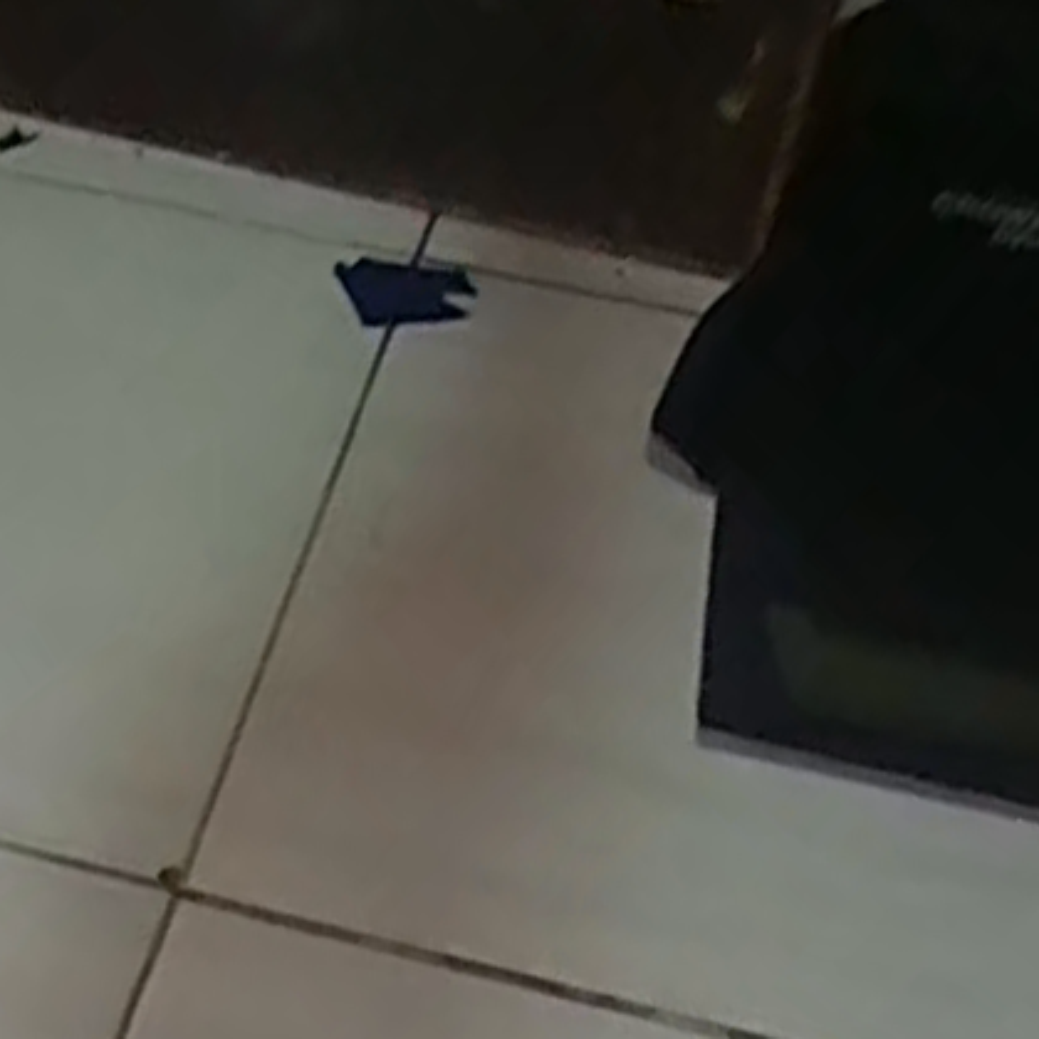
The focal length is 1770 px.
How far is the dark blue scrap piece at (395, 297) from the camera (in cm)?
91.6
